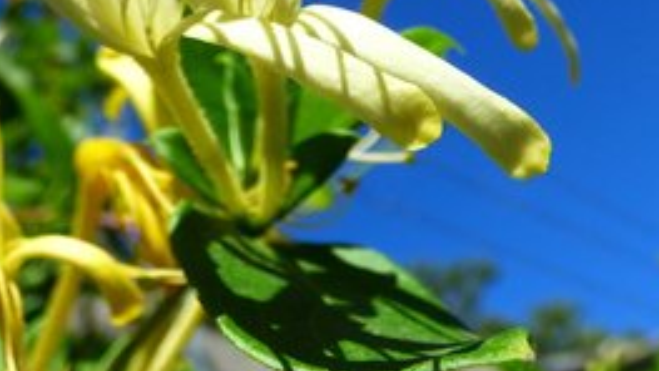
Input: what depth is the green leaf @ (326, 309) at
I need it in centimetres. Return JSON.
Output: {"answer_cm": 17.3}
